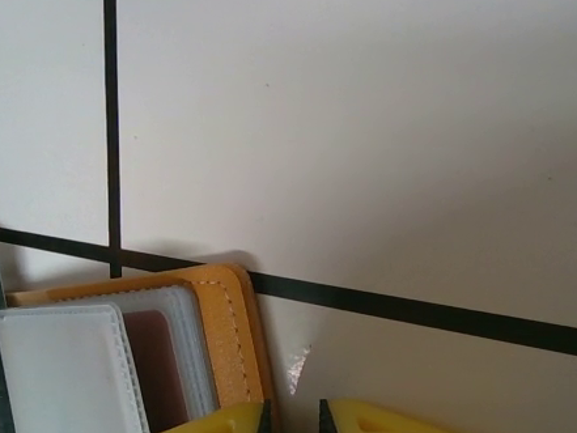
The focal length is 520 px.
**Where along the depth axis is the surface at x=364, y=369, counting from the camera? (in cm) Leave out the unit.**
8.8

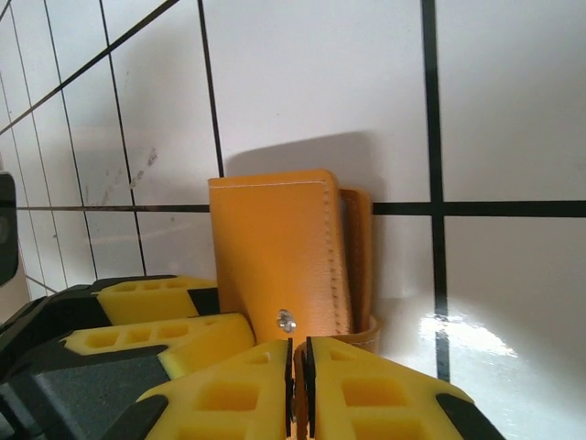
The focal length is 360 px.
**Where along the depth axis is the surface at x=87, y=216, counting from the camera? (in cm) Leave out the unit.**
30.4

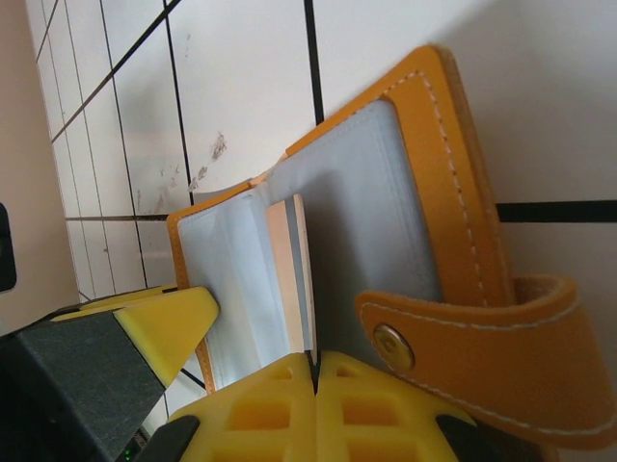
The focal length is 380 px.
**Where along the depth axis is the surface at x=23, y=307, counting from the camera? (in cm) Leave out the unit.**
52.3

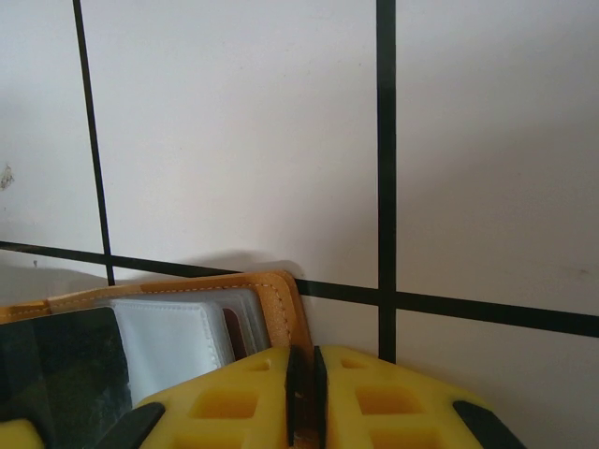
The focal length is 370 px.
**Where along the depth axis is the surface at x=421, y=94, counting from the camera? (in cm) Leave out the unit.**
7.1

